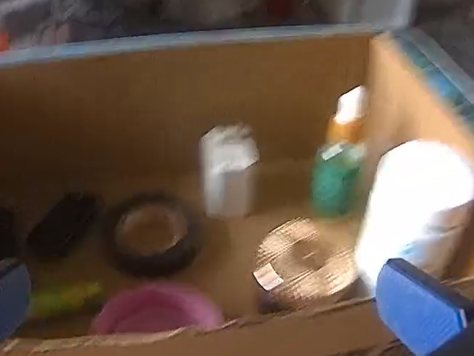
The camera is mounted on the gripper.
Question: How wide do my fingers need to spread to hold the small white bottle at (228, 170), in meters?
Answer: 0.040 m

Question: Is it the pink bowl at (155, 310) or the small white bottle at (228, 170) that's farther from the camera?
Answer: The small white bottle

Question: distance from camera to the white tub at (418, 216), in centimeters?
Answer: 25.1 cm

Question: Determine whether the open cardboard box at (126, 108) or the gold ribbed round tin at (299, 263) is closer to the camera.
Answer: The gold ribbed round tin

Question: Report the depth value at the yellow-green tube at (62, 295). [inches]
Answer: 12.3 in

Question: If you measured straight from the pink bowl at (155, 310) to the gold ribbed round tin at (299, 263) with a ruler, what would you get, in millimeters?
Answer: 89 mm

